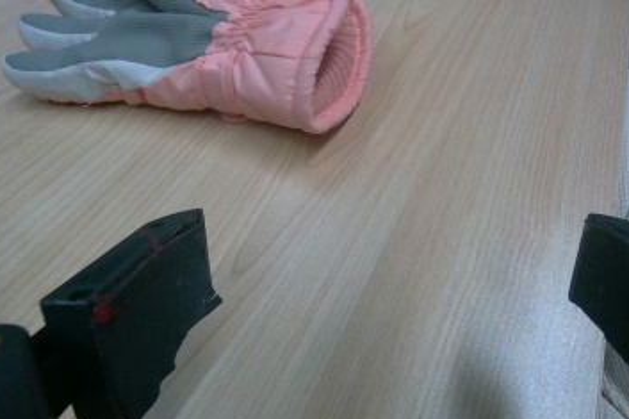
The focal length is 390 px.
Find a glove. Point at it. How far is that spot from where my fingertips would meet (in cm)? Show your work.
Where the fingertips would meet: at (387, 239), depth: about 11.4 cm
Glove: at (261, 59), depth: about 16.5 cm
Ahead = object depth - fingertip depth = 16.5 - 11.4 = 5.1 cm
Right of the fingertips: about -5.0 cm
Down from the fingertips: about -7.4 cm
Straight-line distance = sqrt(ahead^2 + right^2 + down^2) = sqrt(5.1^2 + (-5.0)^2 + (-7.4)^2) = 10.3 cm
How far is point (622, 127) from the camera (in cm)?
18.2
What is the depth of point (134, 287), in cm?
6.6
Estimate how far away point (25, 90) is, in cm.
21.0
